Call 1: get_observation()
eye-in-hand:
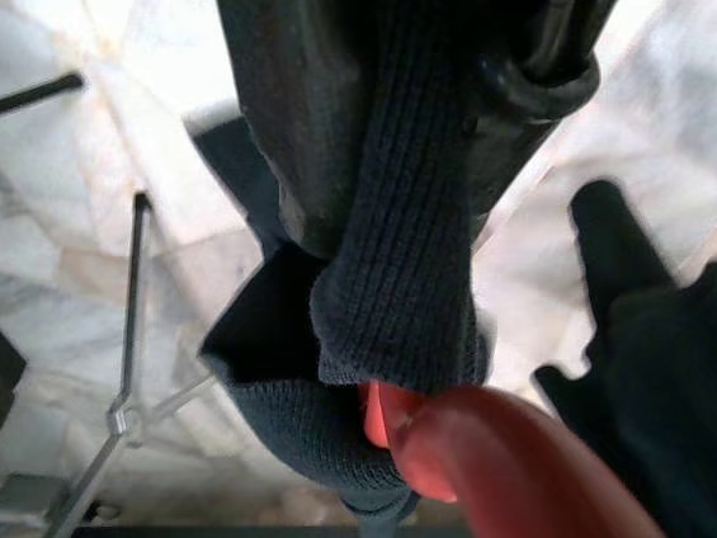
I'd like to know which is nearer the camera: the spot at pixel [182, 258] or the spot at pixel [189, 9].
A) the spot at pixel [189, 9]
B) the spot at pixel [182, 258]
A) the spot at pixel [189, 9]
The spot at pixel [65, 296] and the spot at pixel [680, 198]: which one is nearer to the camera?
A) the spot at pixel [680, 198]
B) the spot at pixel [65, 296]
A) the spot at pixel [680, 198]
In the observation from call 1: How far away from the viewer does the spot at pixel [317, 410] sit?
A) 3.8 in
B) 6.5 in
A) 3.8 in
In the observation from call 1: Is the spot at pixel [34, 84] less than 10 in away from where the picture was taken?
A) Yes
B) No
B) No
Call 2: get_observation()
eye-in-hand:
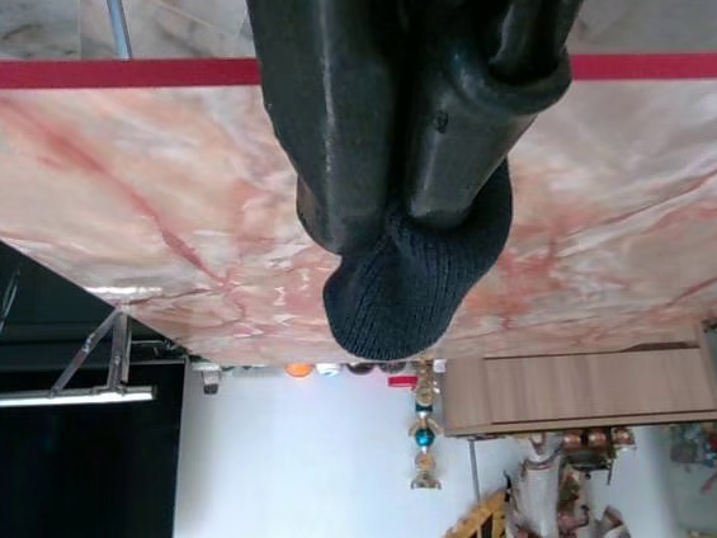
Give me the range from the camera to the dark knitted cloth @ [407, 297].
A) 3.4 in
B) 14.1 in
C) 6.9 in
A) 3.4 in
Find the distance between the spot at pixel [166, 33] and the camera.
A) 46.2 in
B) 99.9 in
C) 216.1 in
A) 46.2 in
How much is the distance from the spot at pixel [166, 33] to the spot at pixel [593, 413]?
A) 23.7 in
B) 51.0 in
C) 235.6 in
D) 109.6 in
B) 51.0 in
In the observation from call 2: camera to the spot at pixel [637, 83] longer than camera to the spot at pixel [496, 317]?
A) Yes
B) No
B) No
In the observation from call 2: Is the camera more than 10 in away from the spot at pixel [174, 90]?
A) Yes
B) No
B) No
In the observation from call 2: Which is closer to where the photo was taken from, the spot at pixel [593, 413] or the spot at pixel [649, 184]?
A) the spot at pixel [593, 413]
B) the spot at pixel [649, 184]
B) the spot at pixel [649, 184]
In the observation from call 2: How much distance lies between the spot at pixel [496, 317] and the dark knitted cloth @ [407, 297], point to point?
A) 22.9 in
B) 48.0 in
A) 22.9 in
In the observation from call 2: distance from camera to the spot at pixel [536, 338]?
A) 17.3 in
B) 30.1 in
B) 30.1 in
